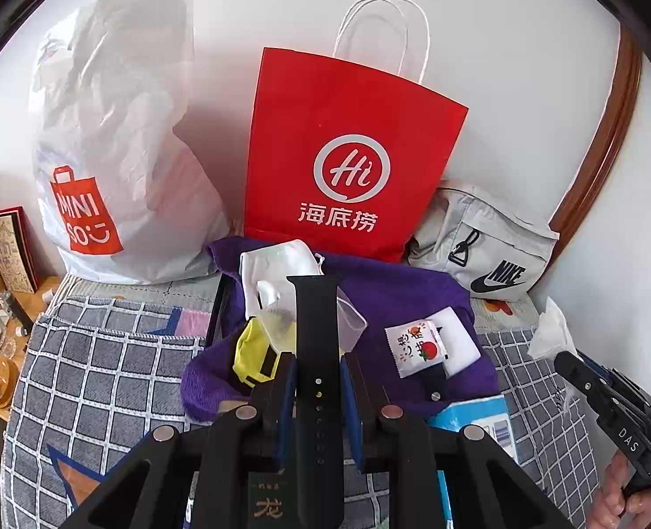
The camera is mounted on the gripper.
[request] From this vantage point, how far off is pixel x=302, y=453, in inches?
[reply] 3.8 inches
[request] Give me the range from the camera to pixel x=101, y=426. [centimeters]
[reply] 15.6 centimeters
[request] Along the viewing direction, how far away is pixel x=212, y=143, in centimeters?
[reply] 34.0 centimeters
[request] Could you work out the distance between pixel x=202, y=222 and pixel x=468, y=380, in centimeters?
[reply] 36.7 centimeters
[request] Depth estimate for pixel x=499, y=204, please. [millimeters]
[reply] 355 millimeters
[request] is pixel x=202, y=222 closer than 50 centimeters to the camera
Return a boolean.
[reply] true
